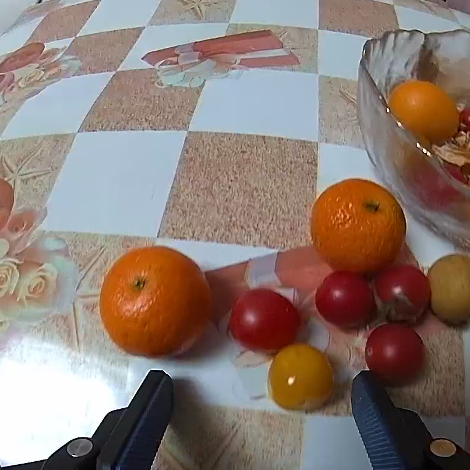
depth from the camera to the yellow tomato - 10.9 centimeters
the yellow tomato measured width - 2.2 centimeters
